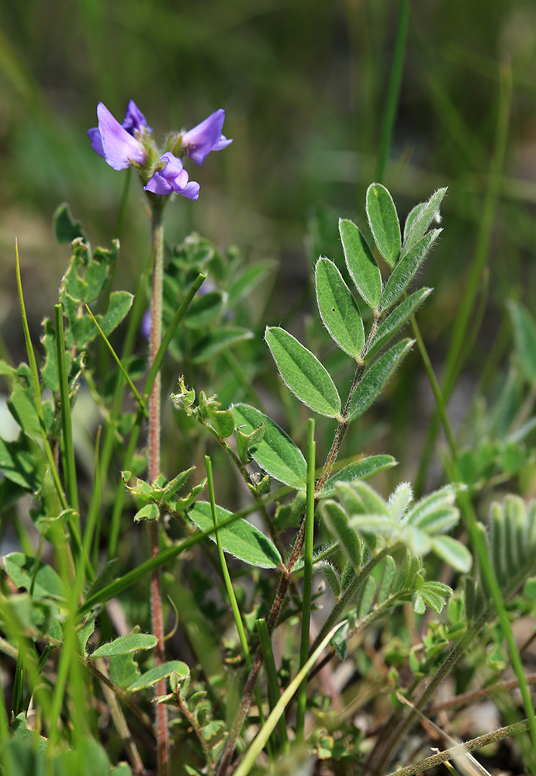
Tell me the distance between the camera and pixel (185, 352).
18.8 centimeters
I need the actual distance from the purple flower cluster near (137, 143) to the small oval leaflet near (338, 309), not the on-screen one.
3.8 centimeters
How far does the camera sit from the small oval leaflet near (338, 309)?
15.1 centimeters
